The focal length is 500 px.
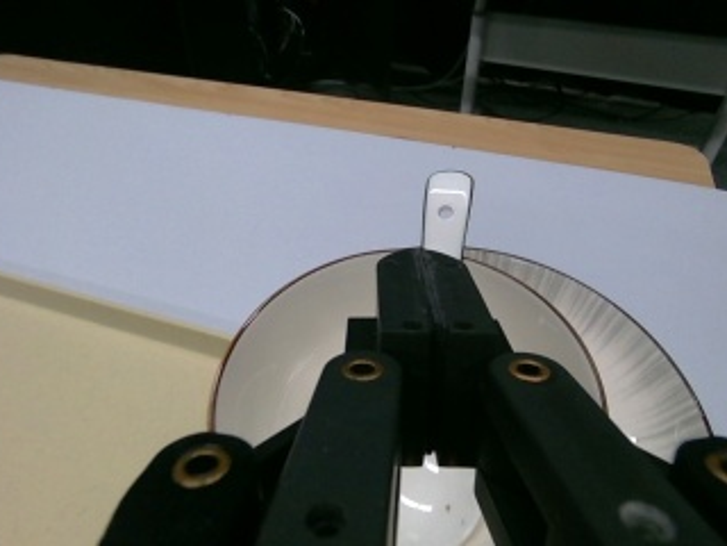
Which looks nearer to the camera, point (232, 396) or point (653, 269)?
point (232, 396)

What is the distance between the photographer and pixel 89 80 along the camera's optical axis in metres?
0.536

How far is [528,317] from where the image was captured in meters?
0.168

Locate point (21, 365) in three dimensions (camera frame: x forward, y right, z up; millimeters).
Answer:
(244, -168, -45)

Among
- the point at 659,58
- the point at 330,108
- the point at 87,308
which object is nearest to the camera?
the point at 87,308

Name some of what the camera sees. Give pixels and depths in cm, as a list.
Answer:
- white spoon [446, 210]: 18.6 cm
- plate [630, 351]: 20.6 cm
- white bowl [280, 342]: 17.2 cm

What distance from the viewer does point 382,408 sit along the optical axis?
0.212 feet

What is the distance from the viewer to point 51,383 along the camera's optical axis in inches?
9.28

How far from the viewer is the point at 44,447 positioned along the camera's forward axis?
0.697 ft

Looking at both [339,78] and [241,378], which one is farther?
[339,78]

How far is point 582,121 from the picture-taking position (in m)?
1.630

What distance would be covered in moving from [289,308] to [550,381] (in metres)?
0.116

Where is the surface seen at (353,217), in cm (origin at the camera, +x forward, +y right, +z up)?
(32.4, -0.6, 3.6)

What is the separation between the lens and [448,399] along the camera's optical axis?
8.0 cm

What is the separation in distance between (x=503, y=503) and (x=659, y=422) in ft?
0.501

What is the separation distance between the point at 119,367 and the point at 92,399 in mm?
18

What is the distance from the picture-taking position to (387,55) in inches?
63.45

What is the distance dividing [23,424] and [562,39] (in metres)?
1.595
